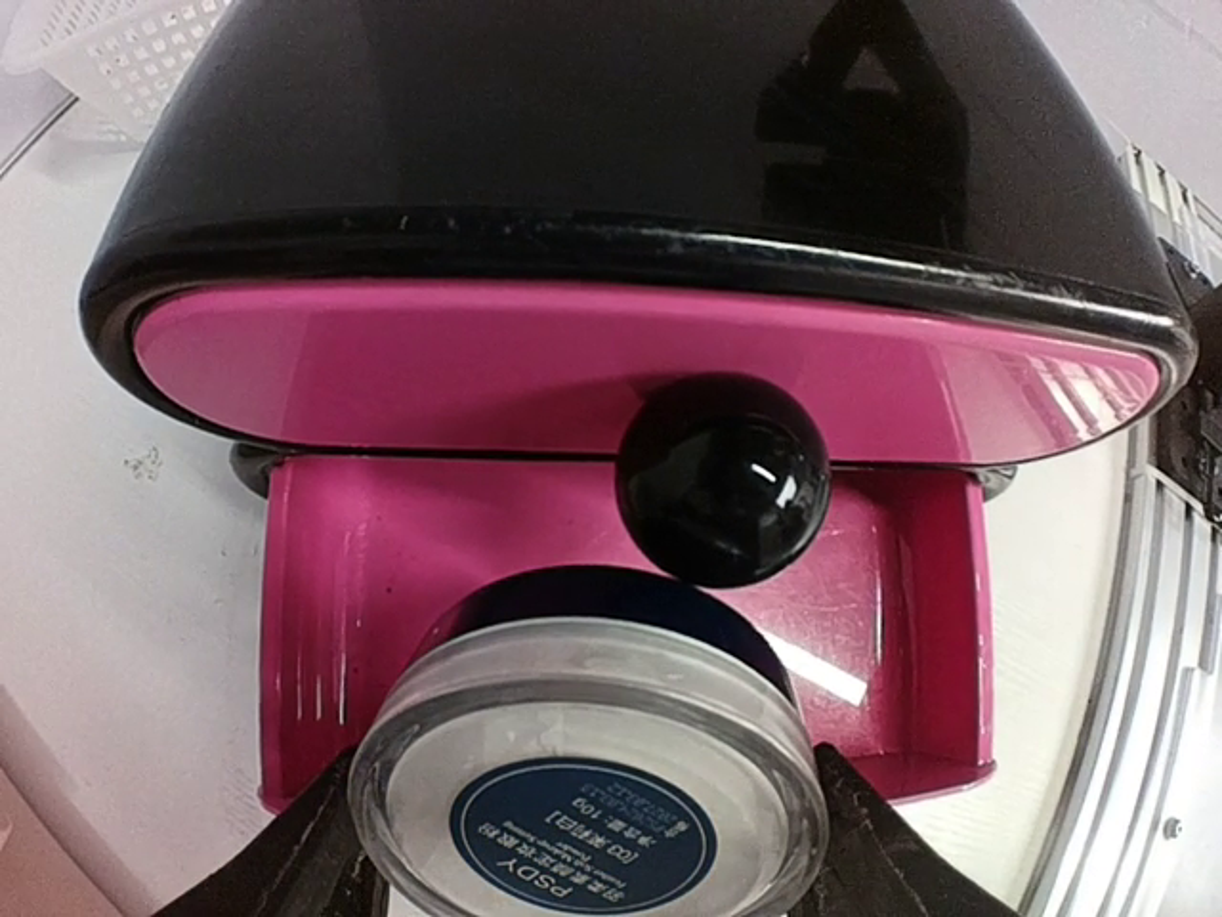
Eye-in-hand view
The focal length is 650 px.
> Give me the width of the black knob at pixel [722, 472], please. In centimetres, please.
2.9 cm
> what depth is the small black wheel at pixel [252, 469] at
In centimetres, please.
13.6 cm
> Camera-to-black knob at pixel [722, 472] range (centimetres)?
8.1 cm
> Kindly provide the distance between the small black wheel at pixel [252, 469] and the black knob at pixel [722, 472]. In centimetres, please.
11.0 cm
